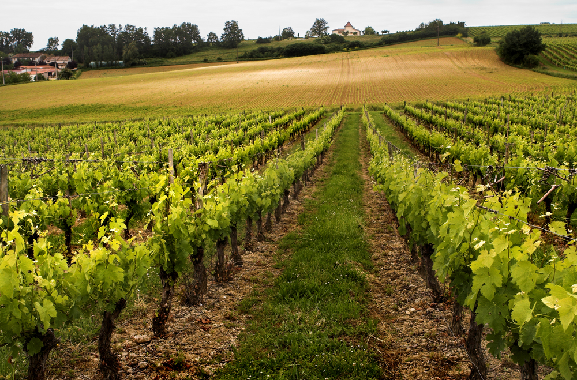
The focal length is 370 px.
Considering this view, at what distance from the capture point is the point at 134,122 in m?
32.9

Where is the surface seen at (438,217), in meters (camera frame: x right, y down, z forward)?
(1.79, 0.33, 4.43)

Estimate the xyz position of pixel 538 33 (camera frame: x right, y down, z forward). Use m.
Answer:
(36.91, -23.08, 54.56)

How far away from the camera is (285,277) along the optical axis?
19.1ft

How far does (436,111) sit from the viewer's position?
102ft

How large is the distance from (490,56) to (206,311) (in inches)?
2646

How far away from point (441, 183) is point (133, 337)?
4.47 meters

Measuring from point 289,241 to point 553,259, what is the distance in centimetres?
519

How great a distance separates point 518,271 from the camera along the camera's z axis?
2641 millimetres

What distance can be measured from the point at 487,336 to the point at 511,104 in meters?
34.4

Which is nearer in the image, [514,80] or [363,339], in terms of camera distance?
[363,339]

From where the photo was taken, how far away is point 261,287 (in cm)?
575

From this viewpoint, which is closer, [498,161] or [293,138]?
[498,161]

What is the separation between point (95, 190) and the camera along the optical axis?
325 inches

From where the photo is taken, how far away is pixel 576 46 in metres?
58.7

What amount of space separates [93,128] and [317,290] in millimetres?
26597

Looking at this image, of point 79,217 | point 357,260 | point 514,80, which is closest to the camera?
point 357,260

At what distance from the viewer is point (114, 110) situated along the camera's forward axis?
137 feet

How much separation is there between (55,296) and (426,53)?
239 ft

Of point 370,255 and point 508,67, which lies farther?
point 508,67

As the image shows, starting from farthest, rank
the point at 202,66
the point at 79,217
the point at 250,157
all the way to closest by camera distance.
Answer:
the point at 202,66
the point at 250,157
the point at 79,217

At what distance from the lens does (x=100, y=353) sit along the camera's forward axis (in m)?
3.72

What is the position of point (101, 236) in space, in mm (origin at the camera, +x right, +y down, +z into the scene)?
(-1949, 481, 3850)
